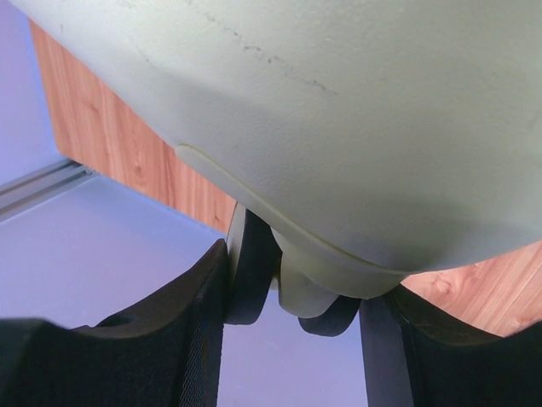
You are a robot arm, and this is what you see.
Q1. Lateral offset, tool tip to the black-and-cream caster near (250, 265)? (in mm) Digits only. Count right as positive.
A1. -17

